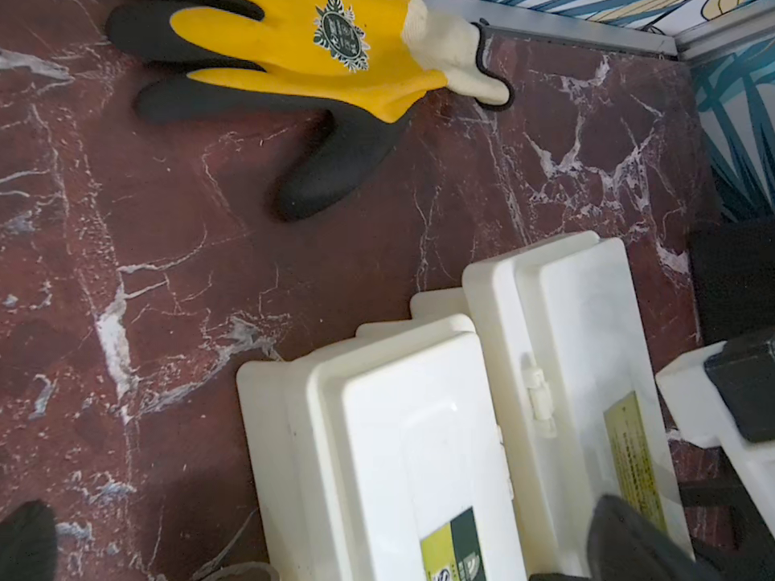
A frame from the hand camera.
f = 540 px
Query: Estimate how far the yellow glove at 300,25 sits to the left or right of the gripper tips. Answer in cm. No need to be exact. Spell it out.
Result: one centimetre to the left
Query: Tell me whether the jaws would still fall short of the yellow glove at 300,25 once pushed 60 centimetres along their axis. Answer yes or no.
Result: no
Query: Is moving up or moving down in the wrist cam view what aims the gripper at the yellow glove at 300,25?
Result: up
